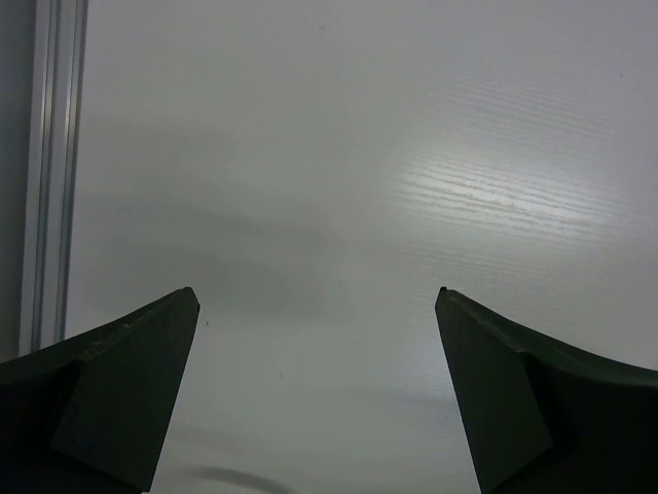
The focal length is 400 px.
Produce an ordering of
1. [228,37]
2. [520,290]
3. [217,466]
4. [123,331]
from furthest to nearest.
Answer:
[217,466]
[520,290]
[228,37]
[123,331]

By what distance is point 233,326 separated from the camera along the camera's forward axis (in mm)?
306

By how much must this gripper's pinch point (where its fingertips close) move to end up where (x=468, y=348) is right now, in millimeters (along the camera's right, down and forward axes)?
(45, 10, -35)

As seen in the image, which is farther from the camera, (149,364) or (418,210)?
(418,210)

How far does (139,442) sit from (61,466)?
3.1 cm

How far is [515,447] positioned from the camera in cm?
8.6

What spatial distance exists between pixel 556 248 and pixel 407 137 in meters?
0.14

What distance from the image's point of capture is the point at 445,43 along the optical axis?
0.900ft

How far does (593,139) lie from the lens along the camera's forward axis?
0.28m

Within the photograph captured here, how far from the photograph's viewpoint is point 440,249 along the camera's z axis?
29.7cm

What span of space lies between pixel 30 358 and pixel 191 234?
0.707 feet

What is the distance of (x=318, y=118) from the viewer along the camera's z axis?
282mm

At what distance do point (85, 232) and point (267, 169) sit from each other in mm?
142

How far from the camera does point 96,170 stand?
286mm

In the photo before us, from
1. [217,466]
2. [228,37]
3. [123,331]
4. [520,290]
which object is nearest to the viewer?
[123,331]

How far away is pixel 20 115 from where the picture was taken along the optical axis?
0.28 meters

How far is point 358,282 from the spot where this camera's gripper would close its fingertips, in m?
0.15

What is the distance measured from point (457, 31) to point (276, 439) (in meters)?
0.33

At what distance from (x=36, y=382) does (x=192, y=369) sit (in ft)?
0.85

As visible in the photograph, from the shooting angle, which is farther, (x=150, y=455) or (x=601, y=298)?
(x=601, y=298)

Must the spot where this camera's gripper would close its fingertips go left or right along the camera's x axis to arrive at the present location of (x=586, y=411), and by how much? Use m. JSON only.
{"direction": "right", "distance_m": 0.046}

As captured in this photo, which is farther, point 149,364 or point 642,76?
point 642,76

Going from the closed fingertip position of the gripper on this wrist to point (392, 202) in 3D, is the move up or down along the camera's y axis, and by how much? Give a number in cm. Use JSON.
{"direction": "up", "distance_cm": 5.1}

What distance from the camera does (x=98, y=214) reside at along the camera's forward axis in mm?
291

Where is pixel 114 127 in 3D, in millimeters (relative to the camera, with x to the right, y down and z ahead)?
(-154, -85, 282)

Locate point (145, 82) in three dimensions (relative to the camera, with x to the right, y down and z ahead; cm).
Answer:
(-13.0, -11.4, 27.7)

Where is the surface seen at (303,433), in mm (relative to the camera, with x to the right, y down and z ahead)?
(-23, 149, 320)
